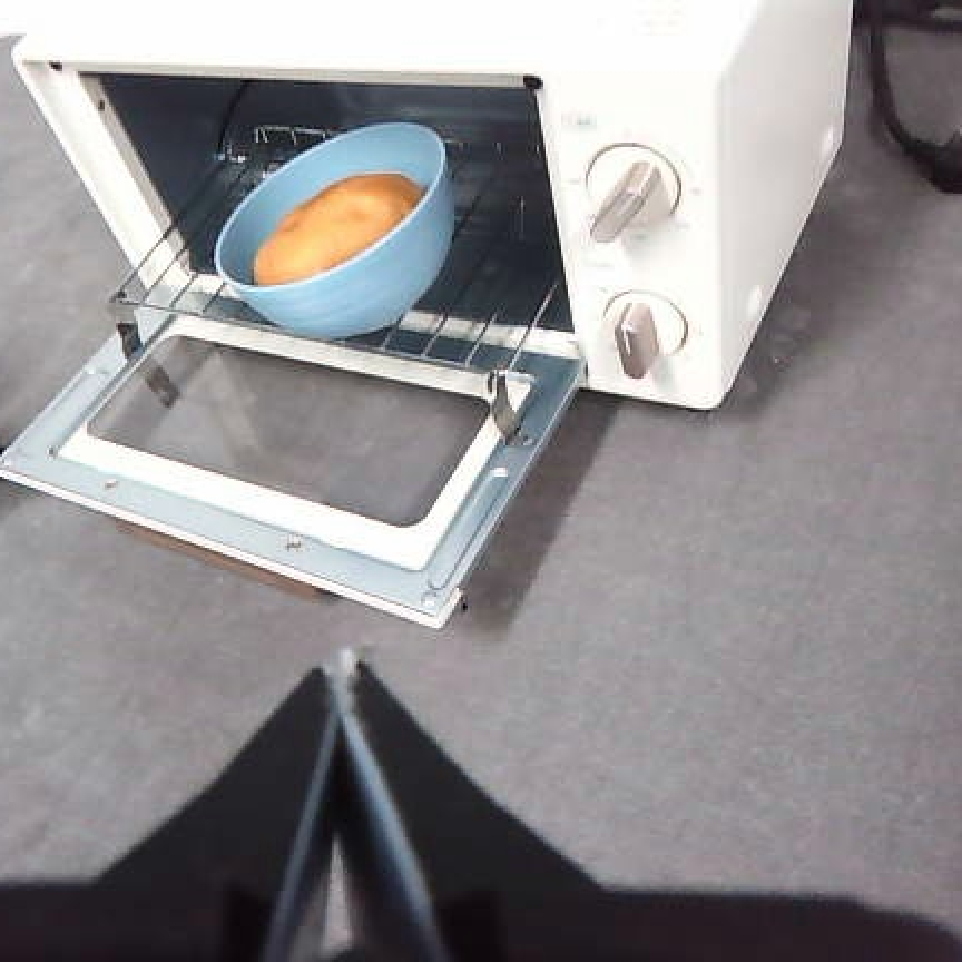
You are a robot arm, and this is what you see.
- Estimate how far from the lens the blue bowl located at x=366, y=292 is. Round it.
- 0.45 meters
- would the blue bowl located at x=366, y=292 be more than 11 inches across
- no
